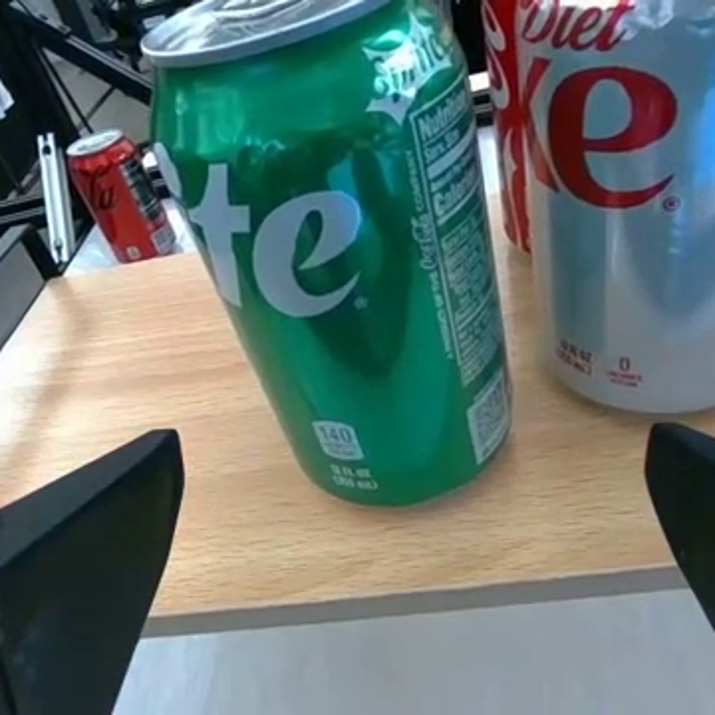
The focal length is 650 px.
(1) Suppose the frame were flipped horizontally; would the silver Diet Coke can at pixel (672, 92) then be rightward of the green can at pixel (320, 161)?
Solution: no
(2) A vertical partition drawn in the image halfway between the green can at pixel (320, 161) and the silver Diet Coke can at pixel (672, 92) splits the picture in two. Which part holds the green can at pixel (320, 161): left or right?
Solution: left
